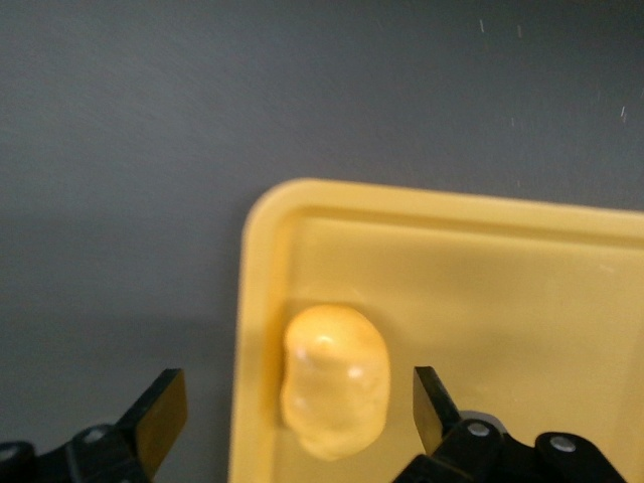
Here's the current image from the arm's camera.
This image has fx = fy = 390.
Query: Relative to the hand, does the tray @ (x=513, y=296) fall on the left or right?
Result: right
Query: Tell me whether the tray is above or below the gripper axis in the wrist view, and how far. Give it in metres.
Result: 0.024 m up
